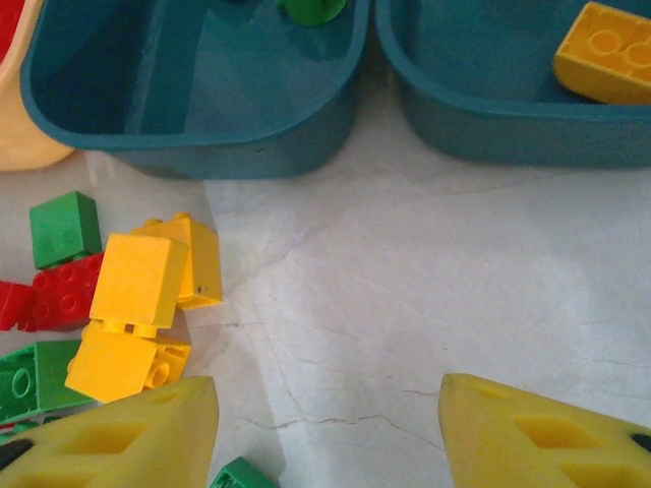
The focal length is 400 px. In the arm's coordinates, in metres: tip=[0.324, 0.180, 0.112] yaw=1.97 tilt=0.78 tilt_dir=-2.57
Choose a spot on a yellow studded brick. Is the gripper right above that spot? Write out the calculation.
Yellow studded brick: at (608, 50)
Where the gripper would land: (362, 383)
Error right in the image ≈ 0.120 m
Error up in the image ≈ 0.144 m
Image right, in the arm's axes = (cos(yaw), sin(yaw)) = (cos(1.97), sin(1.97)) = (-0.389, 0.921)
Image up, in the arm's axes = (-sin(yaw), cos(yaw)) = (-0.921, -0.389)
Move = error right × image right + error up × image up = 0.120 × (-0.389, 0.921) + 0.144 × (-0.921, -0.389) = (-0.179, 0.055) m
Target = tip + move = (0.324, 0.180) + (-0.179, 0.055) = (0.145, 0.235) m
Distance to move = √((-0.179)² + 0.055²) = 0.187 m
Lined up (within 0.02 m)? 0.187 ≥ 0.02, so no
